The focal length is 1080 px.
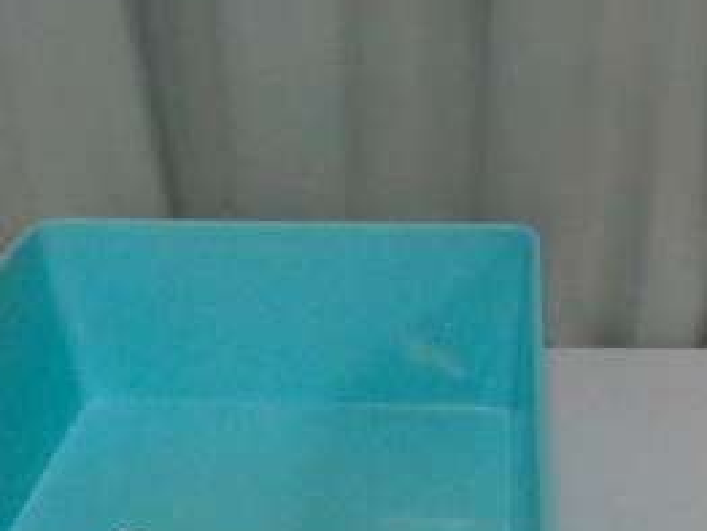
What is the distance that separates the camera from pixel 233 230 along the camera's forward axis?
0.51 m

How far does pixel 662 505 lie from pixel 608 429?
2.37 inches

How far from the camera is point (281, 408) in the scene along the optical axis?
552 millimetres

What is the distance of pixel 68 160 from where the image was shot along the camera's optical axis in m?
0.55

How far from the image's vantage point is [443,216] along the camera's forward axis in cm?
56.6

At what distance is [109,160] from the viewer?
549mm

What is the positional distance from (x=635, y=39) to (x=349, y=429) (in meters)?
0.23

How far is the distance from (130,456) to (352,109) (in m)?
0.20

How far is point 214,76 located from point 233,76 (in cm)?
1.2

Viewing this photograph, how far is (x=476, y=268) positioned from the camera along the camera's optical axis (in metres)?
0.51

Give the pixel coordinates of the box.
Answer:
[290, 316]

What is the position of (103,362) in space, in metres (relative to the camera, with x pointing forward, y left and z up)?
(0.556, 0.124, -0.049)

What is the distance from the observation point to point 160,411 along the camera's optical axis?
55.6 centimetres

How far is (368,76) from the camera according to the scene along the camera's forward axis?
526mm

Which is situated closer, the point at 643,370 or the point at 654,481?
the point at 654,481

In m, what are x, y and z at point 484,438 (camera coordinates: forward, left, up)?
(0.521, -0.064, -0.085)
